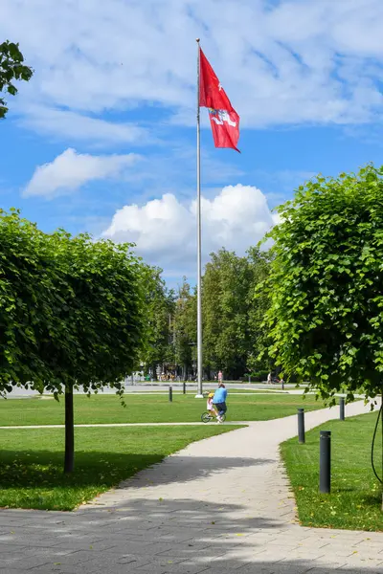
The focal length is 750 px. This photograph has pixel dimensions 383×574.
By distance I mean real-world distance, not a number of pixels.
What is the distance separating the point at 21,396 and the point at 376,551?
4368 cm

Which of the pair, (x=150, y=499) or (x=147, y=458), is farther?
(x=147, y=458)

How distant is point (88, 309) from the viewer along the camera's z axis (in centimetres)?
1345

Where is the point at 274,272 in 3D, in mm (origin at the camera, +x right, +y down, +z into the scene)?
(1227, -220, 11094)

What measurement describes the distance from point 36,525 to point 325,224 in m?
5.41

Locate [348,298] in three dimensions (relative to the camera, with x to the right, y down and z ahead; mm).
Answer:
(2073, 146, 9914)

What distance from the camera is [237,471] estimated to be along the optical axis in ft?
48.0

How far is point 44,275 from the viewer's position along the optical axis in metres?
12.5

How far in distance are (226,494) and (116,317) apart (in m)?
3.95

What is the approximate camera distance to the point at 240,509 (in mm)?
10477

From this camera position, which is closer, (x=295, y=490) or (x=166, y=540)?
(x=166, y=540)

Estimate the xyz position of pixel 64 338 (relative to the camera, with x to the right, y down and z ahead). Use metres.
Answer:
(-2.15, 0.87, 12.68)

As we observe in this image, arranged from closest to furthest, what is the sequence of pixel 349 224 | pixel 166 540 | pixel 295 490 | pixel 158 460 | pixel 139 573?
1. pixel 139 573
2. pixel 166 540
3. pixel 349 224
4. pixel 295 490
5. pixel 158 460

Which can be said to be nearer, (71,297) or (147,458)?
(71,297)

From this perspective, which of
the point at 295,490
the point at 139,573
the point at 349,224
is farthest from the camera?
the point at 295,490

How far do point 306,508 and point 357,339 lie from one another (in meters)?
2.44

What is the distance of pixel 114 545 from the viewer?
317 inches

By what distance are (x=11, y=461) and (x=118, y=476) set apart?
3180 millimetres

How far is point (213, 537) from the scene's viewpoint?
8.52 meters

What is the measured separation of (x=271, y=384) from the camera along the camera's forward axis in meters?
78.2

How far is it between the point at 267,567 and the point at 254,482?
615 centimetres

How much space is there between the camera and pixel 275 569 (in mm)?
6957

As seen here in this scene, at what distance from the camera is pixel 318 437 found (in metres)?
21.6
